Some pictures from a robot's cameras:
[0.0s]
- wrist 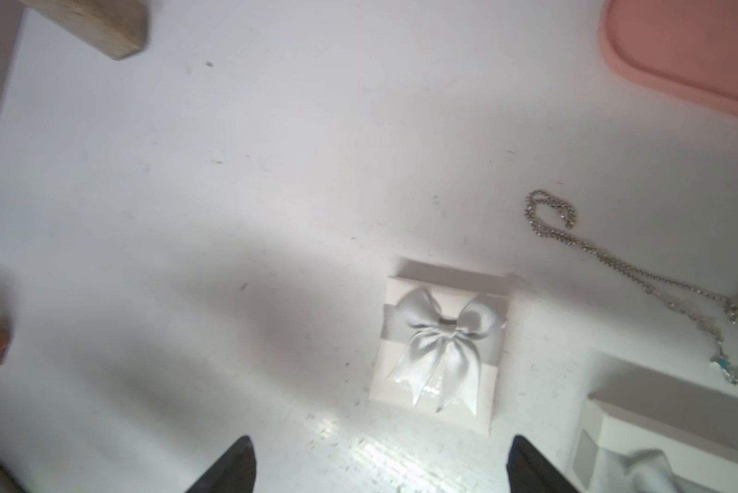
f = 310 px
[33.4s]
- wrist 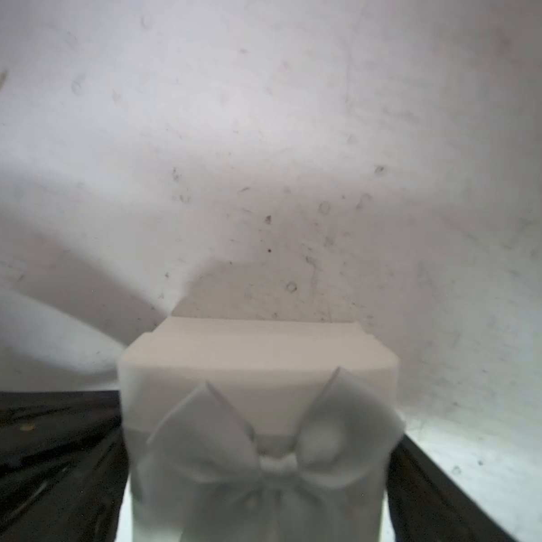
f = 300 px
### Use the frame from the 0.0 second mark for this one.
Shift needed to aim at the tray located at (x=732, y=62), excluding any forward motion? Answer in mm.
right: 180 mm / up: 107 mm

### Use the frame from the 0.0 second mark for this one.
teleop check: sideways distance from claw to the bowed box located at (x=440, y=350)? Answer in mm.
right: 33 mm

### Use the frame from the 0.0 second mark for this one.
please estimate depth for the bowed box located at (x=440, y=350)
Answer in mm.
180 mm

